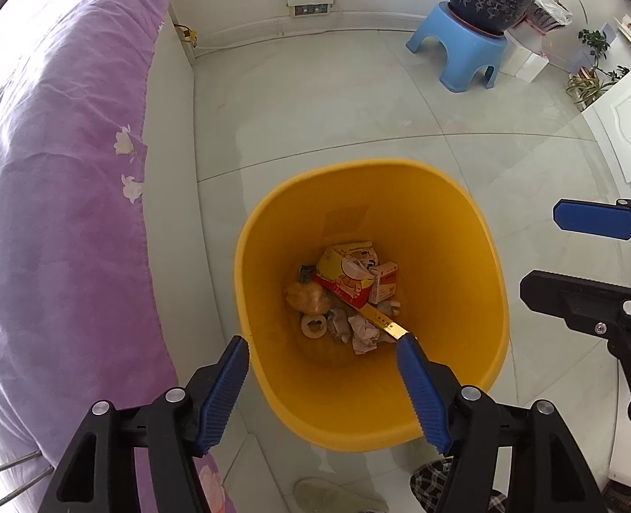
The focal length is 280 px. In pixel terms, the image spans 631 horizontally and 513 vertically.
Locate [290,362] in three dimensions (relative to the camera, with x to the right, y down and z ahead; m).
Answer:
(-0.027, 0.112, 0.277)

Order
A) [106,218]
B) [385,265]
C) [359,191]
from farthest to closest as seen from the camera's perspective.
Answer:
[385,265], [359,191], [106,218]

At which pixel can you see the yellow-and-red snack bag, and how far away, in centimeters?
(347, 273), 36.5 centimeters

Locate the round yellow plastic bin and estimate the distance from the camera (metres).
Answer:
(482,252), 0.208 metres

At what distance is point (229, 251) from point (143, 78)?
39.8cm

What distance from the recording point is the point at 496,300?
0.638 ft

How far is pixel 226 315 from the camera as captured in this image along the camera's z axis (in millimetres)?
547

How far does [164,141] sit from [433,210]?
464 mm

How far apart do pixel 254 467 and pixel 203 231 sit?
1.686ft

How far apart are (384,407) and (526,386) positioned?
0.63 meters

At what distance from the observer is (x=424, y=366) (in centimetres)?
8.5

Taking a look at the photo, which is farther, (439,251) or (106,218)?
(439,251)

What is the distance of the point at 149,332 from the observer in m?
0.19

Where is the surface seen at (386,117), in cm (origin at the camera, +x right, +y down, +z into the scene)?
(18.4, -36.9, 64.6)

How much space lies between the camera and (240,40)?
2.240 feet

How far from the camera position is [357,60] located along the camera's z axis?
0.69 metres

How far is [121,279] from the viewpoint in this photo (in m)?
0.17

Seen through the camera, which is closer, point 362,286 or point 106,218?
point 106,218

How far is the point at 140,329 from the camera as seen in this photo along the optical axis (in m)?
0.18
